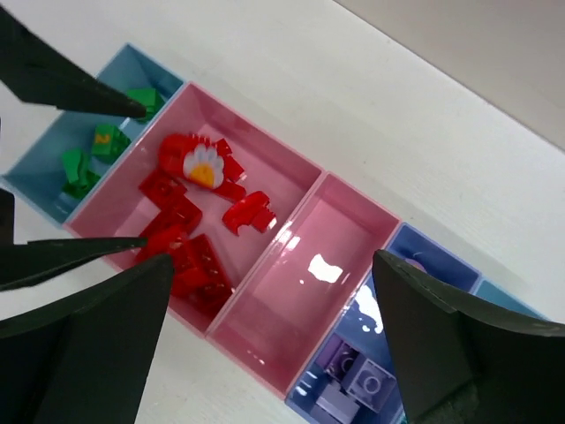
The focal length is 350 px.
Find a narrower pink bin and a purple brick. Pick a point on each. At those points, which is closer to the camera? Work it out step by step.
Narrower pink bin: at (289, 302), depth ≈ 33.4 cm
Purple brick: at (367, 382), depth ≈ 28.0 cm
Comparison: 28.0 < 33.4
Closer to the camera: purple brick
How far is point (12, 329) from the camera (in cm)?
7.2
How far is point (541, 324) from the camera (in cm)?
7.0
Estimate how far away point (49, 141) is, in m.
0.311
